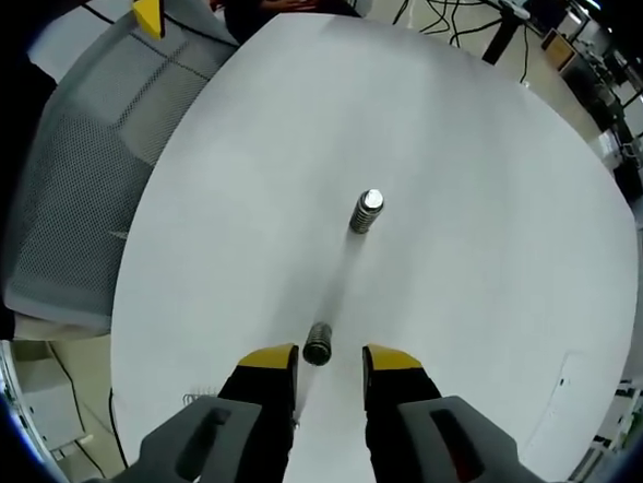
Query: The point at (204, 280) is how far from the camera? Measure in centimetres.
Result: 17.7 centimetres
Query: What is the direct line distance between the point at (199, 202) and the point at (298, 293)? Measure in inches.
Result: 4.9 inches
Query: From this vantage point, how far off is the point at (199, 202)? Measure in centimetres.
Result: 19.1 centimetres
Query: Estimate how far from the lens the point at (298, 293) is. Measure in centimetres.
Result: 17.4 centimetres
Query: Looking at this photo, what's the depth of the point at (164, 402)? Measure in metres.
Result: 0.153 metres
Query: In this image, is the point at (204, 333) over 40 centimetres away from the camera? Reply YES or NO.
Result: NO
